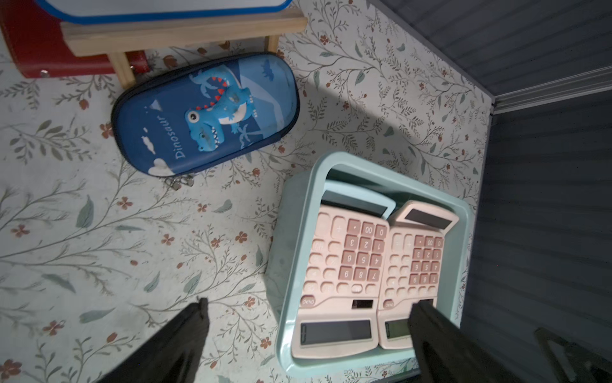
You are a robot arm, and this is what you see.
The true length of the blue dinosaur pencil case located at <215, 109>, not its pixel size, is 22.2cm.
